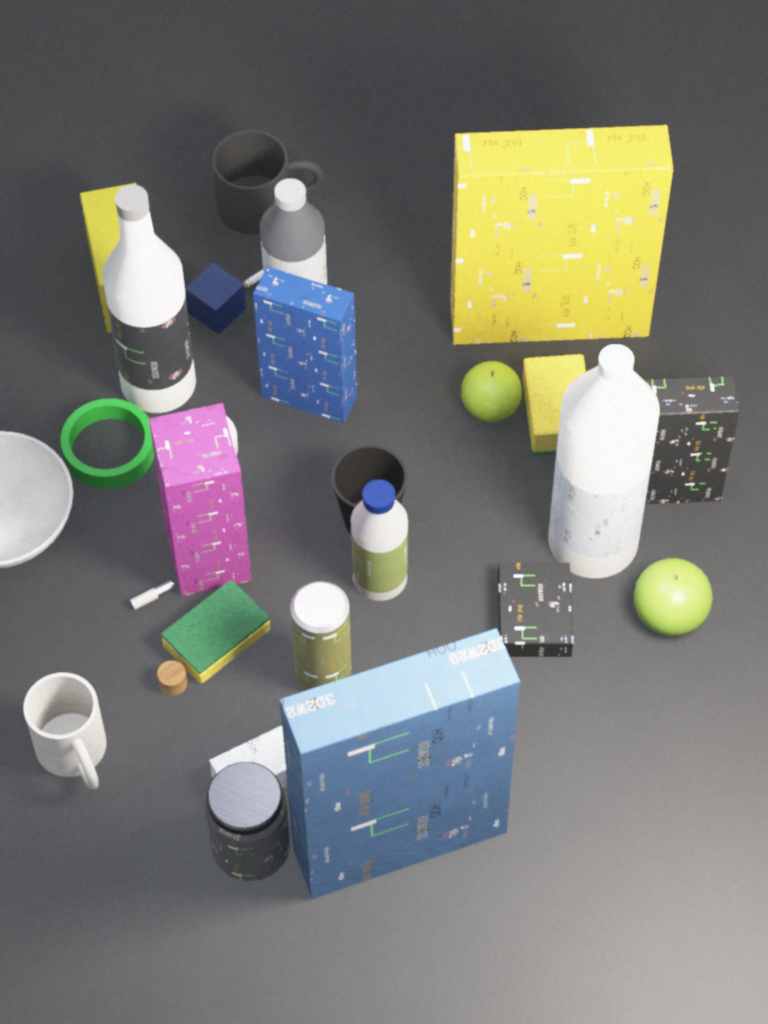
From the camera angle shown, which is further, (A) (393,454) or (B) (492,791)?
(A) (393,454)

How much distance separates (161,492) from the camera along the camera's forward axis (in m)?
2.377

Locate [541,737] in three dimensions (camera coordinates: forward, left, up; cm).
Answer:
(236.2, -14.8, -21.1)

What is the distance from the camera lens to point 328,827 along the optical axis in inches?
84.99

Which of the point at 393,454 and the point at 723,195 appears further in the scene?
the point at 723,195

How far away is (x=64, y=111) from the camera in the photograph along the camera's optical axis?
9.046 ft

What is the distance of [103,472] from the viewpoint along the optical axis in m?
2.488

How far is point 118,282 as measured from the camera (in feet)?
7.831

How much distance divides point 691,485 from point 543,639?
225 millimetres

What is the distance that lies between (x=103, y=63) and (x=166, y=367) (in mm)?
476

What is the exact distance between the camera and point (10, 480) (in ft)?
8.213

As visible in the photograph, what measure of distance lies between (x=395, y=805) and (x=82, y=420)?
1.932ft

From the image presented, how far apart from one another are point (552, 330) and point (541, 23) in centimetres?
43.3

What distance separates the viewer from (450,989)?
223.4 cm

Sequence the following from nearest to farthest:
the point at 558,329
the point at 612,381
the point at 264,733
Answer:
the point at 612,381 → the point at 264,733 → the point at 558,329

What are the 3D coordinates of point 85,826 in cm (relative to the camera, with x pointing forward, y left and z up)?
(231.7, 27.4, -28.9)

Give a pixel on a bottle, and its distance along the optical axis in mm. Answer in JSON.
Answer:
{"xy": [147, 311], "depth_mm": 2403}

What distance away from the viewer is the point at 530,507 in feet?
8.175
